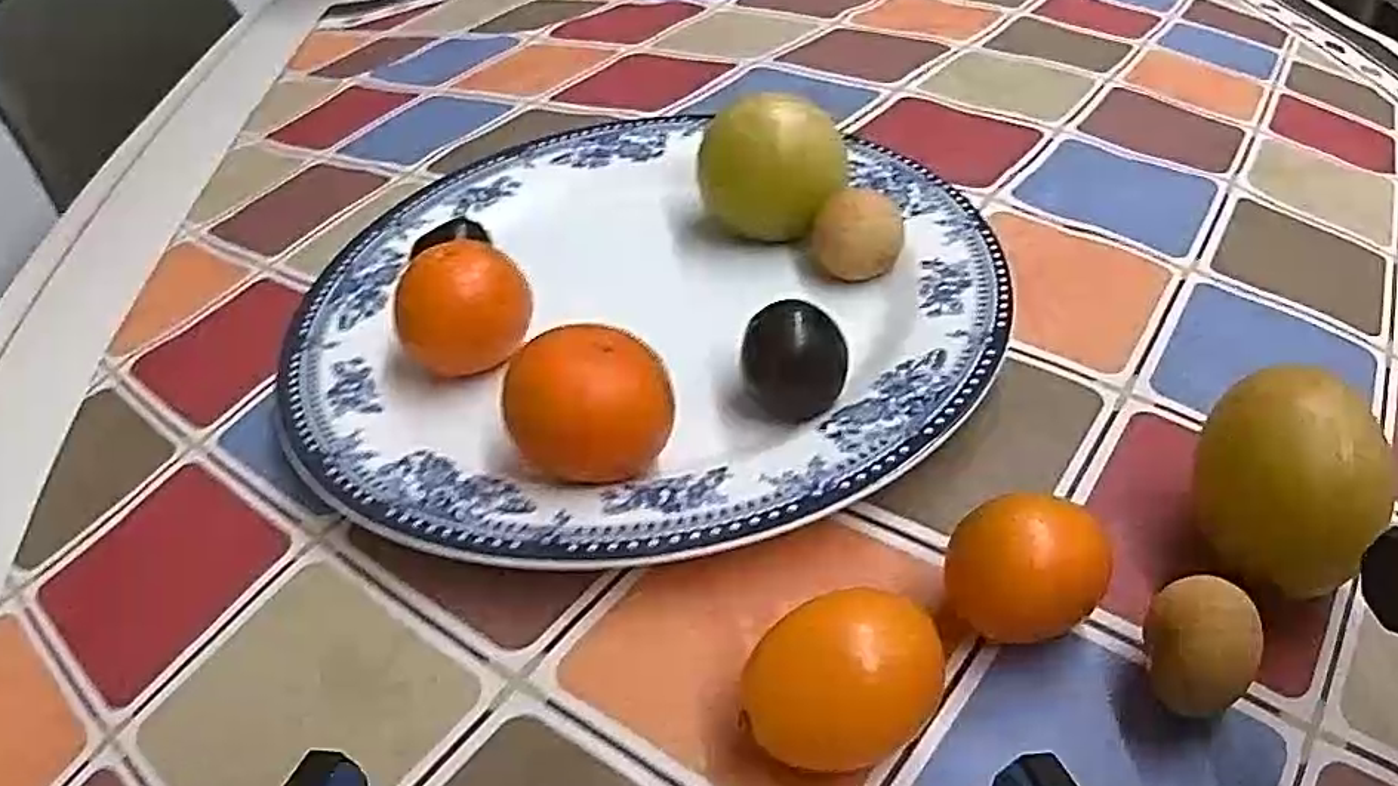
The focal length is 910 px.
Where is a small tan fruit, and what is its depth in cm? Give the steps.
Pixel: (858, 234)
Endpoints: (814, 221), (901, 250)
Size in the image = sqrt((901 - 814)^2 + (250 - 221)^2) = 92 px
True size ≈ 2.7 cm
Distance = focal length * true size / size in the image = 910 * 2.7 / 92 = 26.7 cm
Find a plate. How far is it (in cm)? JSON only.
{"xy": [612, 240], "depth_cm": 29.7}
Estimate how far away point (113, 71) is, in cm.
68.1
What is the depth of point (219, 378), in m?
0.286
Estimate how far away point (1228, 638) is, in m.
0.151
